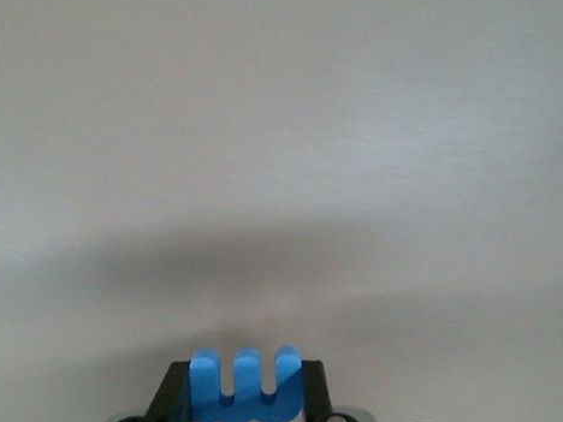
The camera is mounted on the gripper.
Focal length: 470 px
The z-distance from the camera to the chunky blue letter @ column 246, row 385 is 14.7 centimetres.
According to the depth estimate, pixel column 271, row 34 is 21.7 centimetres from the camera.
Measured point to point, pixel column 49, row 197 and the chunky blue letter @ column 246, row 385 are 14.0 centimetres apart.
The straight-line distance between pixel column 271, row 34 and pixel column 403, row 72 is 6.4 centimetres.
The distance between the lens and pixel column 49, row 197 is 22.3 centimetres.
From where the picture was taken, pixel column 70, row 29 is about 22.0 centimetres away.
